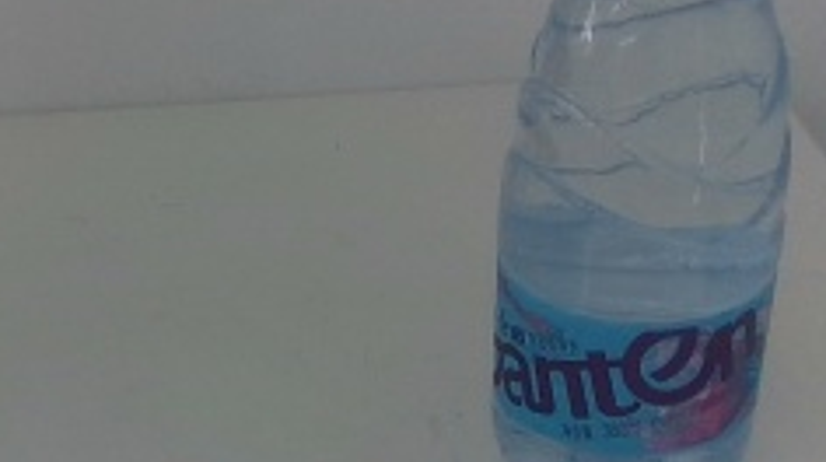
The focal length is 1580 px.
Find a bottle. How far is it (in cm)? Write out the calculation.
Location: (642, 225)
Endpoints: (513, 143), (785, 168)
Size in pixels = √((785 - 513)² + (168 - 143)²) = 273 px
Actual size ≈ 6.2 cm
Distance = focal length × actual size / size in pixels = 1580 × 6.2 / 273 = 35.9 cm
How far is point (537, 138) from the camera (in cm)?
37.1
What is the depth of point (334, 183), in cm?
57.2
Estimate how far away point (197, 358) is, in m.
0.479
